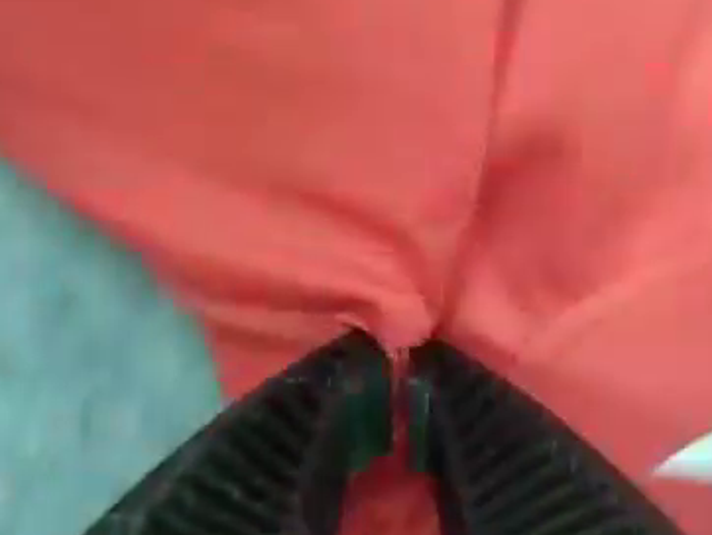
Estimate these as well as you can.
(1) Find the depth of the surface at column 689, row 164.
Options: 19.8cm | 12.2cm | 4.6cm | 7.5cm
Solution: 12.2cm
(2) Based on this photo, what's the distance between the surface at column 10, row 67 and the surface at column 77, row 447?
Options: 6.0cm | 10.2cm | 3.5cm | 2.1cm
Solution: 6.0cm
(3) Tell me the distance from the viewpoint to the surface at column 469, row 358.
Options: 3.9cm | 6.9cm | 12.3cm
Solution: 12.3cm
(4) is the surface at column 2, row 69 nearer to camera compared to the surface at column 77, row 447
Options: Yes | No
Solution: Yes
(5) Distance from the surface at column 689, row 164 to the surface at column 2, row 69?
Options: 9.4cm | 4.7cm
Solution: 9.4cm
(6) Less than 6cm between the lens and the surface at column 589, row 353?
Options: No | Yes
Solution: No
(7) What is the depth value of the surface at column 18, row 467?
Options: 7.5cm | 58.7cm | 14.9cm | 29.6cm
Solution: 14.9cm
